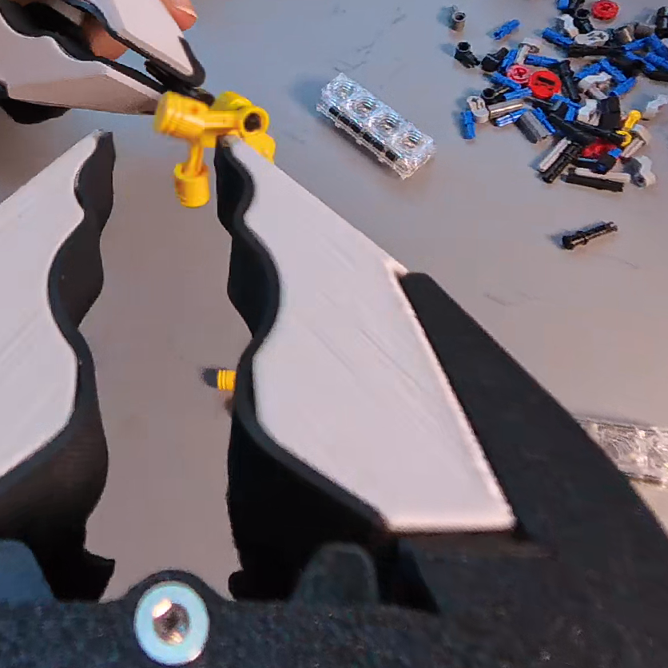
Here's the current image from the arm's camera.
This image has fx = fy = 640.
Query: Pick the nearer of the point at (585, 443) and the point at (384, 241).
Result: point at (585, 443)
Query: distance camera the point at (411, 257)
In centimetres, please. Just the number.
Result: 34.2
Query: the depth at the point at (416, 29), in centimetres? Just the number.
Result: 37.9
